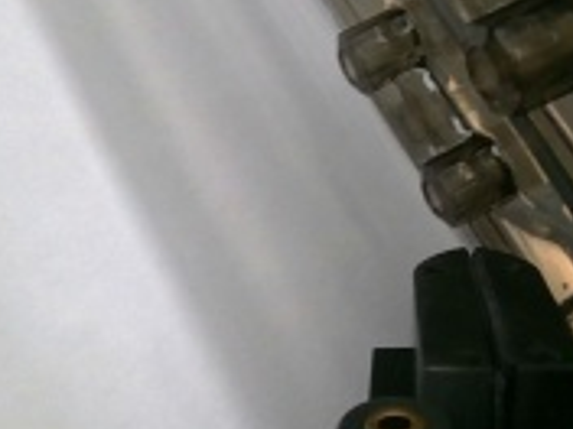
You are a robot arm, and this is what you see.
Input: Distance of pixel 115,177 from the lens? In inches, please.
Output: 5.1 in.
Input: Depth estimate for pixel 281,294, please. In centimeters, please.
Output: 11.9 cm.
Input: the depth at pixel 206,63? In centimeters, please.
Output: 13.6 cm.
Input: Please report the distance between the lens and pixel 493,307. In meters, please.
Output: 0.081 m.
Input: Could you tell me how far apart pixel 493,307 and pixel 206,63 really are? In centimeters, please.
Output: 7.7 cm.
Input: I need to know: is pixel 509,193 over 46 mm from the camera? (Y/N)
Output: Y.
